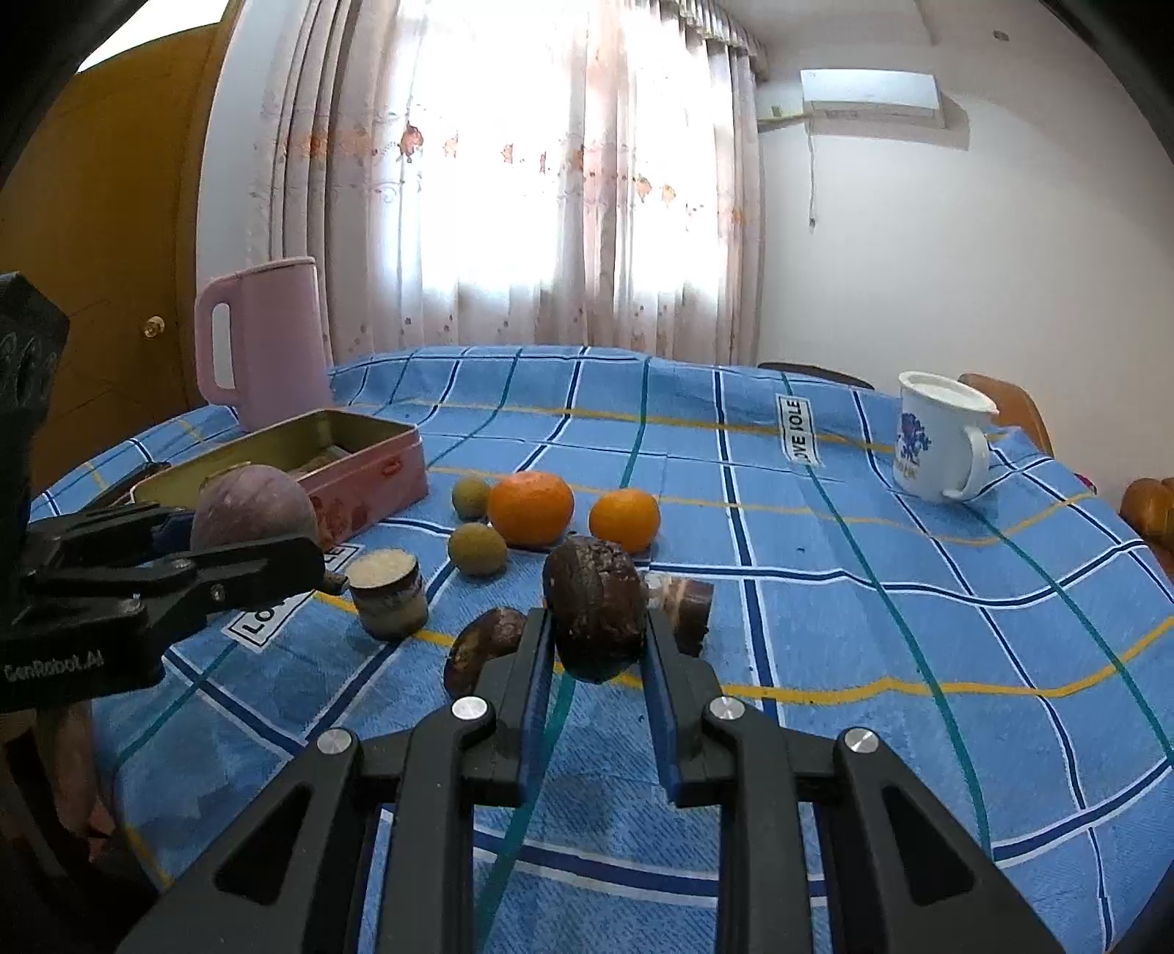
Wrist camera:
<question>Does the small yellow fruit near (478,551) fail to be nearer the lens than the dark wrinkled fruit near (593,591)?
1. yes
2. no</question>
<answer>1.</answer>
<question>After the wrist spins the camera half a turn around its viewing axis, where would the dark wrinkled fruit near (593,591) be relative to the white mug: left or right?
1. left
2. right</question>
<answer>2.</answer>
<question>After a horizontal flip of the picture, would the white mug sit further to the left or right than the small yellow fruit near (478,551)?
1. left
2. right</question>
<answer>1.</answer>
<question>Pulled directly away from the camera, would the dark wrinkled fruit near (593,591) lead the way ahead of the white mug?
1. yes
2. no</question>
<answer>2.</answer>
